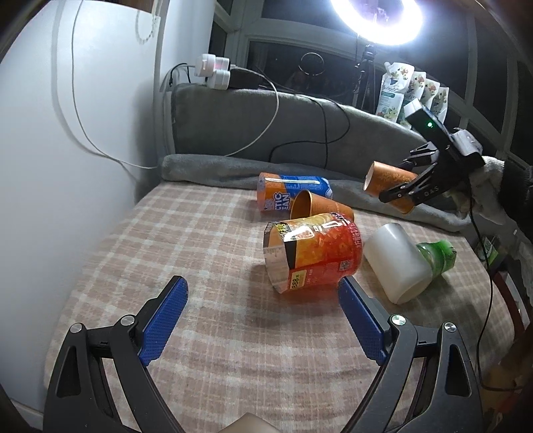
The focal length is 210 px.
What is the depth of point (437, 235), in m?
0.38
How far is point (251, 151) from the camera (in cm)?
42.1
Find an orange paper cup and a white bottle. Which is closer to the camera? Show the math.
Orange paper cup: pixel (317, 205), depth: about 27.3 cm
White bottle: pixel (404, 274), depth: about 19.6 cm
Compare the depths: 19.6 < 27.3
Closer: white bottle
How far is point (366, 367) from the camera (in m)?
0.15
